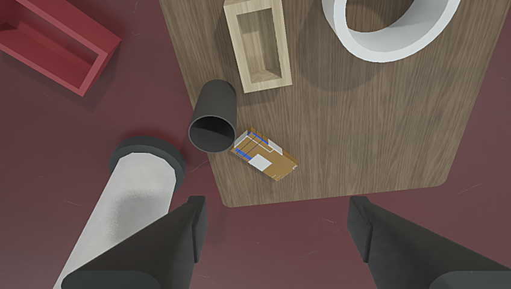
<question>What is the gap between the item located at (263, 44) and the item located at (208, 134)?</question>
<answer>roughly 15 mm</answer>
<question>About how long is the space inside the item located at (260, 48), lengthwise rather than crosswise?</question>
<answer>roughly 62 mm</answer>
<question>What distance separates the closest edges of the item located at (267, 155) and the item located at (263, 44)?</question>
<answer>roughly 61 mm</answer>
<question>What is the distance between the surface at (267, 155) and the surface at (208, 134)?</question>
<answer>roughly 91 mm</answer>
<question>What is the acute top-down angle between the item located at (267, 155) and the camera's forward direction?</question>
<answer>roughly 47°</answer>
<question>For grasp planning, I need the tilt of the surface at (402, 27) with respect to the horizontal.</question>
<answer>roughly 90°</answer>
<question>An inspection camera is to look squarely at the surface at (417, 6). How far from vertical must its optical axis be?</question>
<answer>roughly 90°</answer>
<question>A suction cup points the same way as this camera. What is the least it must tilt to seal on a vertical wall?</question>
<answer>roughly 51°</answer>
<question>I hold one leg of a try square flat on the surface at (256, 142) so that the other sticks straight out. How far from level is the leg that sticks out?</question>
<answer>roughly 90°</answer>
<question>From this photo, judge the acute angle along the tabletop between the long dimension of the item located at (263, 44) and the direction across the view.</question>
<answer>roughly 79°</answer>
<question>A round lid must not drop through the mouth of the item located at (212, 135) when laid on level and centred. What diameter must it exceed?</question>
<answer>roughly 40 mm</answer>
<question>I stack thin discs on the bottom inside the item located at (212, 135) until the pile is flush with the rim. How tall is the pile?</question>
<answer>roughly 67 mm</answer>
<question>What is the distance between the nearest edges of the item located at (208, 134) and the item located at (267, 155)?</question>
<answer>roughly 33 mm</answer>
